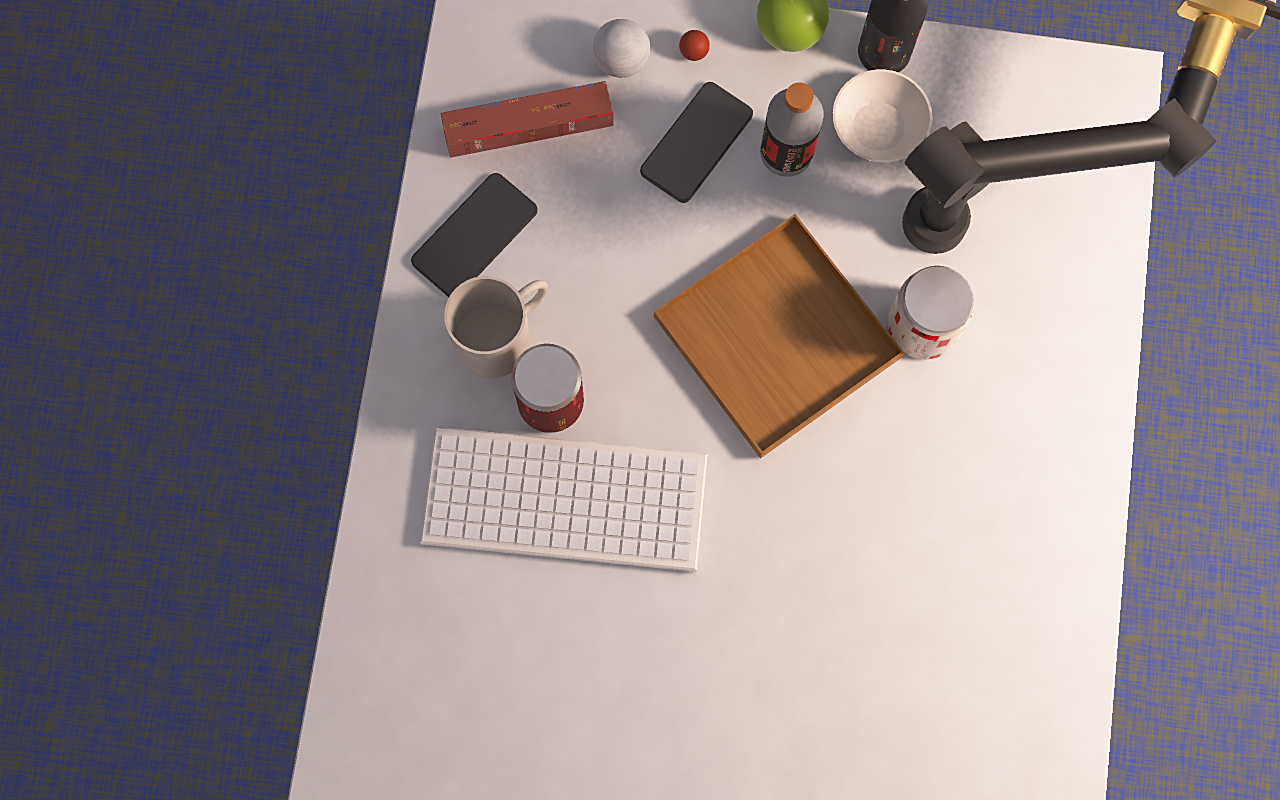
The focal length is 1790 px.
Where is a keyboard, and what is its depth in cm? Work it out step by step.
Position in the image: (564, 499)
Edge pixels: (428, 485), (701, 512)
Size in pixels = sqrt((701 - 428)**2 + (512 - 485)**2) = 274 px
Actual size ~ 30.0 cm
Distance = focal length * actual size / size in pixels = 1790 * 30.0 / 274 = 196.0 cm
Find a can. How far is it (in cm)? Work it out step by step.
Position in the image: (548, 387)
Edge pixels: (515, 396), (581, 379)
Size in pixels = sqrt((581 - 515)**2 + (396 - 379)**2) = 68 px
Actual size ~ 7.1 cm
Distance = focal length * actual size / size in pixels = 1790 * 7.1 / 68 = 186.9 cm
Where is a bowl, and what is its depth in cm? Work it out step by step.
Position in the image: (882, 115)
Edge pixels: (848, 148), (914, 82)
Size in pixels = sqrt((914 - 848)**2 + (148 - 82)**2) = 93 px
Actual size ~ 10.7 cm
Distance = focal length * actual size / size in pixels = 1790 * 10.7 / 93 = 205.9 cm
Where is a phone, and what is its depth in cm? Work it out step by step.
Position in the image: (474, 234)
Edge pixels: (430, 281), (518, 189)
Size in pixels = sqrt((518 - 430)**2 + (281 - 189)**2) = 127 px
Actual size ~ 14.6 cm
Distance = focal length * actual size / size in pixels = 1790 * 14.6 / 127 = 205.8 cm
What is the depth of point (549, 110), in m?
2.038
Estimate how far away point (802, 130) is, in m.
1.943
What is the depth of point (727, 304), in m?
2.020
